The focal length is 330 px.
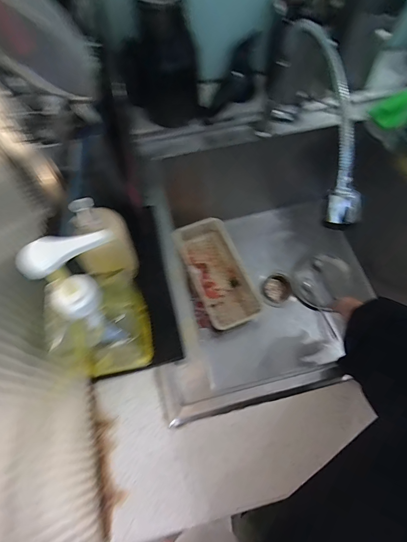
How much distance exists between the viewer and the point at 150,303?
2.042 feet

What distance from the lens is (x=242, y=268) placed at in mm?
844

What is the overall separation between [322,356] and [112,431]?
52.7 centimetres

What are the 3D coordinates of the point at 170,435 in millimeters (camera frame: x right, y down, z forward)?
(-46, 233, 472)

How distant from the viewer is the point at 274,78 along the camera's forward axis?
748 millimetres

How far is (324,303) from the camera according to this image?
0.851 m

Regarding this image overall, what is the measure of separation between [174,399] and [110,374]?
10.2cm

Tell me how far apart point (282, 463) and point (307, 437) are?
0.167 feet

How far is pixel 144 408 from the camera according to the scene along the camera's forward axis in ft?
1.606

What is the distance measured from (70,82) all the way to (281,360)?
71.1cm

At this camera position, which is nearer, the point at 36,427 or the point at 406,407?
the point at 406,407

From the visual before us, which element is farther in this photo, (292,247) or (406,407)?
(292,247)

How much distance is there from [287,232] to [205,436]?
0.639m

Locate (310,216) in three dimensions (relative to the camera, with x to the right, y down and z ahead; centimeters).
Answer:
(30.5, -15.6, 95.0)

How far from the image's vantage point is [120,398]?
0.496 m

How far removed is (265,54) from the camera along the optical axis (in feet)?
2.247

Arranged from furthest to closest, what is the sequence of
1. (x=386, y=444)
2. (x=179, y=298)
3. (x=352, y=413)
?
(x=179, y=298), (x=352, y=413), (x=386, y=444)

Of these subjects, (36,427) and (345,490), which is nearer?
(345,490)

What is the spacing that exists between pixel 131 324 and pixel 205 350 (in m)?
0.393

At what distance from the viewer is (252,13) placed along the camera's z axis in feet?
2.122

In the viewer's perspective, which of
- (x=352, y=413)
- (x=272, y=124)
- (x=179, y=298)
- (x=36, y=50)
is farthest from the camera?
(x=272, y=124)

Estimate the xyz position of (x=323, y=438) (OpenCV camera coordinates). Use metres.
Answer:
(0.173, 0.242, 0.479)

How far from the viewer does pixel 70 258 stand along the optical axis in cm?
29.8
